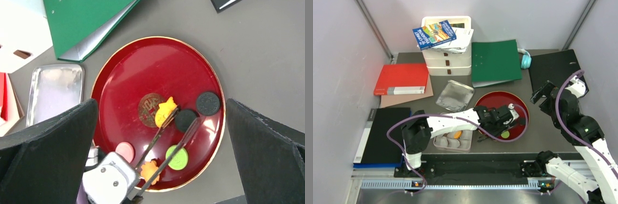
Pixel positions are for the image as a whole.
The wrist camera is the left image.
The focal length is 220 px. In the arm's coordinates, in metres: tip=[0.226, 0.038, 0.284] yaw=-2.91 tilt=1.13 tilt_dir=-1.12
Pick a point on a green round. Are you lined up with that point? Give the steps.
Green round: at (177, 157)
Where the gripper would land if it went straight down: (224, 113)
Offset right in the image ≈ -0.089 m
Offset up in the image ≈ -0.081 m
Image right, in the arm's axes = (cos(yaw), sin(yaw)) = (cos(-2.91), sin(-2.91)) = (-0.973, -0.230)
Image up, in the arm's axes = (-sin(yaw), cos(yaw)) = (0.230, -0.973)
Move = offset right · image right + offset up · image up = -0.089 · (-0.973, -0.230) + (-0.081) · (0.230, -0.973) = (0.068, 0.099) m
Goal = tip + move = (0.226, 0.038) + (0.068, 0.099) = (0.294, 0.137) m
Distance to move = √(0.068² + 0.099²) = 0.120 m
Lined up (within 0.02 m)? 0.120 ≥ 0.02, so no
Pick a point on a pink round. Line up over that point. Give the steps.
Pink round: at (125, 151)
Where the gripper would land if it went straight down: (224, 113)
Offset right in the image ≈ -0.208 m
Offset up in the image ≈ -0.077 m
Image right, in the arm's axes = (cos(yaw), sin(yaw)) = (cos(-2.91), sin(-2.91)) = (-0.973, -0.230)
Image up, in the arm's axes = (-sin(yaw), cos(yaw)) = (0.230, -0.973)
Move = offset right · image right + offset up · image up = -0.208 · (-0.973, -0.230) + (-0.077) · (0.230, -0.973) = (0.185, 0.123) m
Goal = tip + move = (0.226, 0.038) + (0.185, 0.123) = (0.411, 0.161) m
Distance to move = √(0.185² + 0.123²) = 0.222 m
Lined up before the move (within 0.02 m)? 0.222 ≥ 0.02, so no
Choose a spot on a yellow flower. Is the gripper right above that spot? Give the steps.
Yellow flower: at (165, 111)
Where the gripper would land if it went straight down: (224, 113)
Offset right in the image ≈ -0.110 m
Offset up in the image ≈ 0.005 m
Image right, in the arm's axes = (cos(yaw), sin(yaw)) = (cos(-2.91), sin(-2.91)) = (-0.973, -0.230)
Image up, in the arm's axes = (-sin(yaw), cos(yaw)) = (0.230, -0.973)
Move = offset right · image right + offset up · image up = -0.110 · (-0.973, -0.230) + 0.005 · (0.230, -0.973) = (0.108, 0.020) m
Goal = tip + move = (0.226, 0.038) + (0.108, 0.020) = (0.334, 0.058) m
Distance to move = √(0.108² + 0.020²) = 0.110 m
Lined up (within 0.02 m)? 0.110 ≥ 0.02, so no
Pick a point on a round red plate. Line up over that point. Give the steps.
Round red plate: at (128, 78)
Where the gripper would land if it went straight down: (224, 113)
Offset right in the image ≈ -0.206 m
Offset up in the image ≈ 0.079 m
Image right, in the arm's axes = (cos(yaw), sin(yaw)) = (cos(-2.91), sin(-2.91)) = (-0.973, -0.230)
Image up, in the arm's axes = (-sin(yaw), cos(yaw)) = (0.230, -0.973)
Move = offset right · image right + offset up · image up = -0.206 · (-0.973, -0.230) + 0.079 · (0.230, -0.973) = (0.219, -0.029) m
Goal = tip + move = (0.226, 0.038) + (0.219, -0.029) = (0.445, 0.009) m
Distance to move = √(0.219² + (-0.029)²) = 0.221 m
Lined up before the move (within 0.02 m)? 0.221 ≥ 0.02, so no
